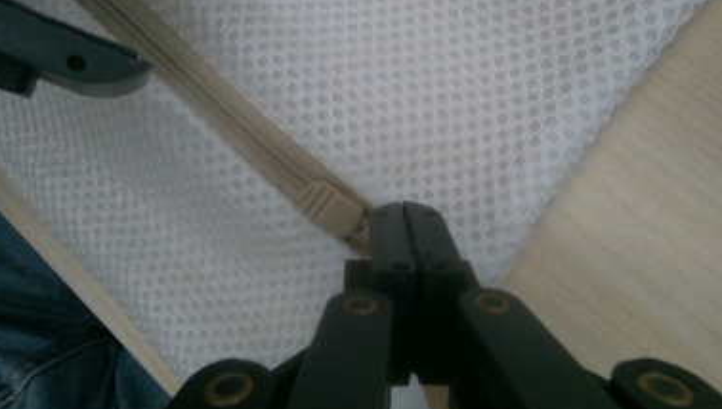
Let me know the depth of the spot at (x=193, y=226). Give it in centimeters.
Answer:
Looks like 12.2cm.
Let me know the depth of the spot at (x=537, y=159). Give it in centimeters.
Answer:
Looks like 10.6cm.
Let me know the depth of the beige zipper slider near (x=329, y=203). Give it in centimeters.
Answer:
Looks like 11.2cm.
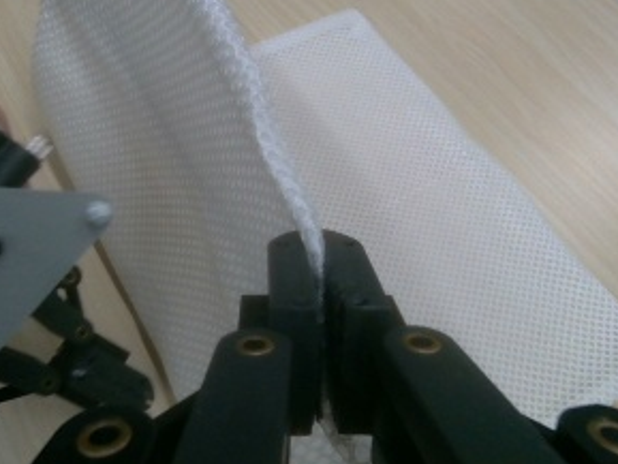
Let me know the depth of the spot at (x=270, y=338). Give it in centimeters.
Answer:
Looks like 7.1cm.
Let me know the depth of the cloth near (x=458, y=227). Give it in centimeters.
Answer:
Looks like 27.6cm.
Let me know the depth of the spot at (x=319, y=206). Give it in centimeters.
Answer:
Looks like 27.1cm.
